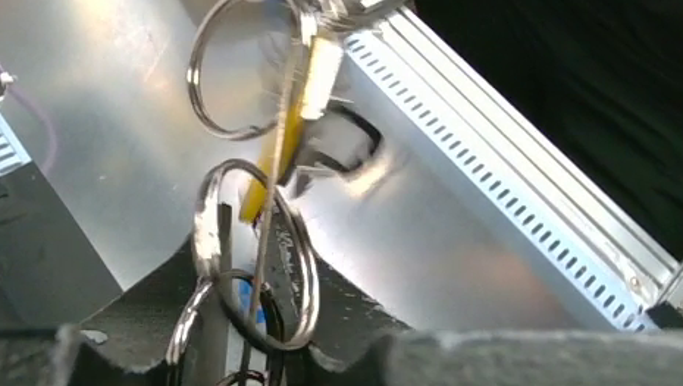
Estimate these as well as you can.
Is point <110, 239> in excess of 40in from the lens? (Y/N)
N

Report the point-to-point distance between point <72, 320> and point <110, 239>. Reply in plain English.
About 2.6in.

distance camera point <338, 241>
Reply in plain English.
Its depth is about 21.3in.

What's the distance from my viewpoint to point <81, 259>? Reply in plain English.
The camera is 17.6in from point <81, 259>.

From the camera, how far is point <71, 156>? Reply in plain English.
19.1in or so.

